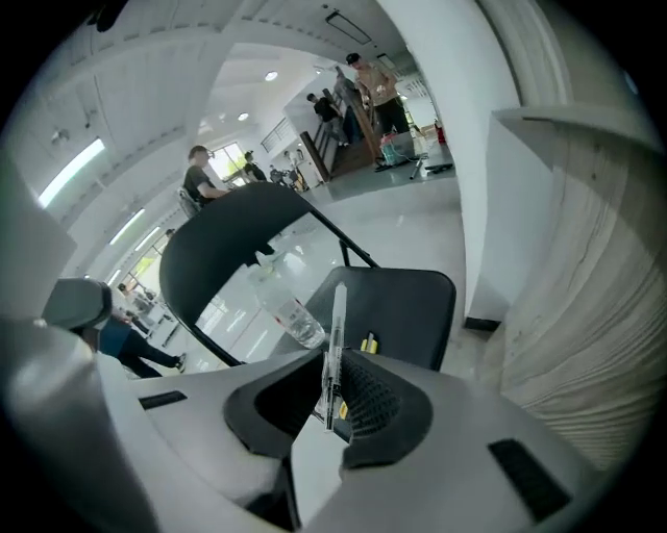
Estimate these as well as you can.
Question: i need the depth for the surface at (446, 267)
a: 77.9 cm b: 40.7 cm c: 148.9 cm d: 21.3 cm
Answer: a: 77.9 cm

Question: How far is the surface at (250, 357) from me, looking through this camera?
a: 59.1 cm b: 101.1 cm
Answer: b: 101.1 cm

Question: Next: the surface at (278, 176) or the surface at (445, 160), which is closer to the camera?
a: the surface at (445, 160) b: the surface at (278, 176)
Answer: a: the surface at (445, 160)

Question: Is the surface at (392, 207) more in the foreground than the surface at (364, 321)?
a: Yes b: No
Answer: b: No

